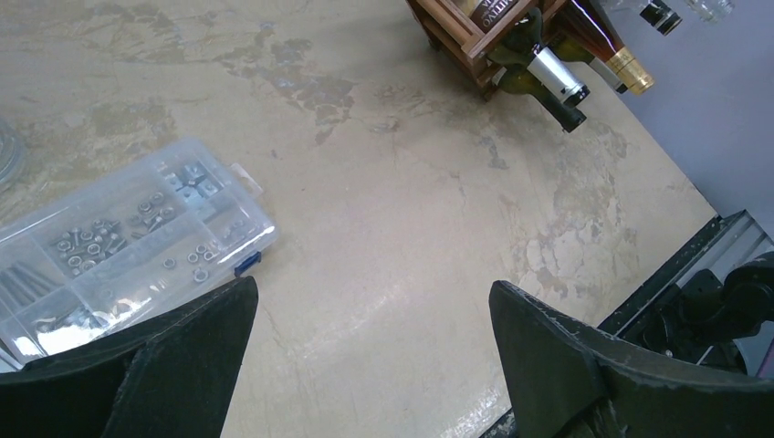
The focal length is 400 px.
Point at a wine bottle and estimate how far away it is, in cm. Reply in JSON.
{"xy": [570, 52], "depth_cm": 58.6}
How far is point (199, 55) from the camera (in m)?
0.48
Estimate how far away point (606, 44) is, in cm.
50.8
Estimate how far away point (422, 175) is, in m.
0.50
